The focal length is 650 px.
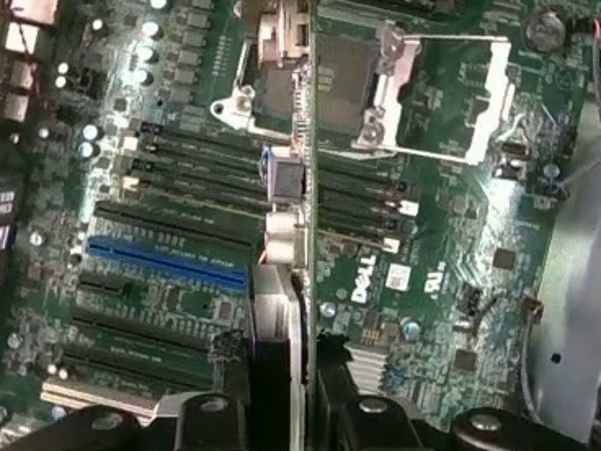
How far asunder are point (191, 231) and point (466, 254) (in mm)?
148

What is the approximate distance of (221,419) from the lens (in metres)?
0.105

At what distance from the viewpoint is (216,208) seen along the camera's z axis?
34.8 centimetres

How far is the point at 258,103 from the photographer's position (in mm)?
343

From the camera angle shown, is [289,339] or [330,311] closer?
[289,339]

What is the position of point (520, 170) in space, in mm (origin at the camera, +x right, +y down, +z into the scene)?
(116, -30, 350)

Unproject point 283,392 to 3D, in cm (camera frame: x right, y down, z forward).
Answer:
(-0.4, 3.5, 13.9)

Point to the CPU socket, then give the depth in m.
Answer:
(379, 87), 0.341 m

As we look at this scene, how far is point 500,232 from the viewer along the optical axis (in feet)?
1.169

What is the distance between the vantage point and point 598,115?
35.7 centimetres

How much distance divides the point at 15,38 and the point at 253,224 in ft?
0.515

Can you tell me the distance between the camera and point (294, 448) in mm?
136

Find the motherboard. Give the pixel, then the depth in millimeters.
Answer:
(165, 98), 341 millimeters

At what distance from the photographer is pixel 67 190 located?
0.345 metres

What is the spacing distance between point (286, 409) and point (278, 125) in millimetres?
227

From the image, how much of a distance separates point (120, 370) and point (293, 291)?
9.09 inches

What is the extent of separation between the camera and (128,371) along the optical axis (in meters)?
0.349

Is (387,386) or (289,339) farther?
(387,386)

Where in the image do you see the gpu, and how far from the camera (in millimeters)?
[286,260], 156 millimeters
